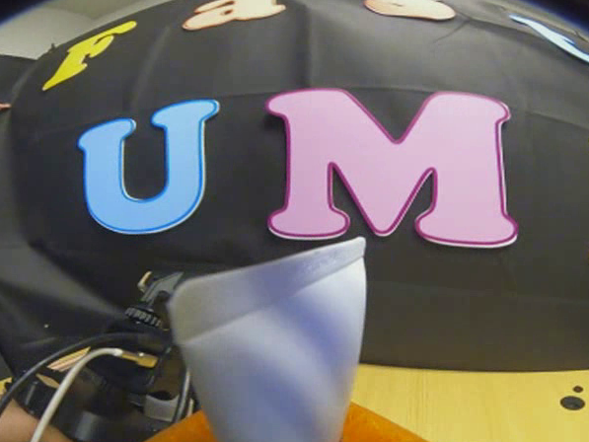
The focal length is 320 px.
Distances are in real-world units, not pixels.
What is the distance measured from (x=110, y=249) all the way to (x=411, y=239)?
1.737 ft

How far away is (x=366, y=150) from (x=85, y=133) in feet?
1.703

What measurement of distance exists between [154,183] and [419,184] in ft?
1.437

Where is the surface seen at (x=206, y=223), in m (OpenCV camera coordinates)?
(-0.152, 0.002, 0.535)

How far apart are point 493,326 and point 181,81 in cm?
74.5

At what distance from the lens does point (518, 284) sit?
1.365 ft

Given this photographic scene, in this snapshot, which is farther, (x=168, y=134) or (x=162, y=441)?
(x=168, y=134)

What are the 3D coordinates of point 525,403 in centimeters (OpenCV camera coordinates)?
(42.1, 32.9, 35.1)

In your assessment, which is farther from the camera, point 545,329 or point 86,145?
point 86,145

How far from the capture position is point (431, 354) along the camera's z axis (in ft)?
1.598

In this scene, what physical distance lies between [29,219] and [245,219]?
19.26 inches

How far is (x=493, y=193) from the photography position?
0.412 metres

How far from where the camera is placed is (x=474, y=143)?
416 millimetres

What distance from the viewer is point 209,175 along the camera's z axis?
52.3 centimetres

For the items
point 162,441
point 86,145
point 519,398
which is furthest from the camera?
point 86,145

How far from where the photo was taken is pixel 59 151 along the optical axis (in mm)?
499

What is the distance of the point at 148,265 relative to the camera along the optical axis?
0.534m

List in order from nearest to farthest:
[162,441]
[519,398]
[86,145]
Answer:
[162,441] → [519,398] → [86,145]

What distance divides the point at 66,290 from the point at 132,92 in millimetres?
479

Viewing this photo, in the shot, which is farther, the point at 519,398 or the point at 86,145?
the point at 86,145

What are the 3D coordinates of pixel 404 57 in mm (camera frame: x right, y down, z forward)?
(182, -324, 444)

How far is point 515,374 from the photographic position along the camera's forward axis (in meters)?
0.442

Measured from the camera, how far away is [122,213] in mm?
521
